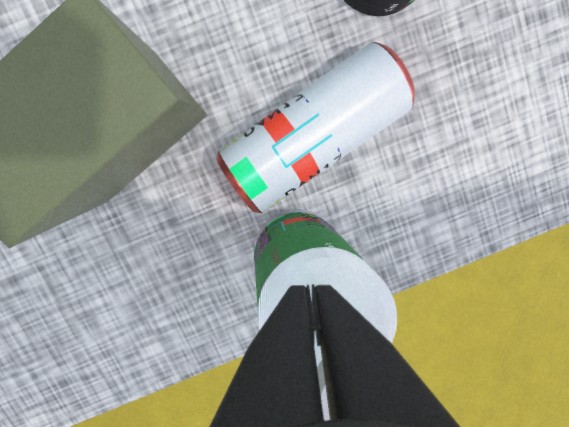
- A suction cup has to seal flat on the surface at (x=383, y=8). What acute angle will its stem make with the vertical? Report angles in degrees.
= 90
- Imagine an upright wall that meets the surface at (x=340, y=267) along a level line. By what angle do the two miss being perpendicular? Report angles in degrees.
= 62
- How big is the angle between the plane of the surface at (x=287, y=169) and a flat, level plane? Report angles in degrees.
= 19
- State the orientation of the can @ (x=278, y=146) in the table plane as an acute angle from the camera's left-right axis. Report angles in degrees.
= 34
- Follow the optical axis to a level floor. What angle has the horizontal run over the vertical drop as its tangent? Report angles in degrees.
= 12
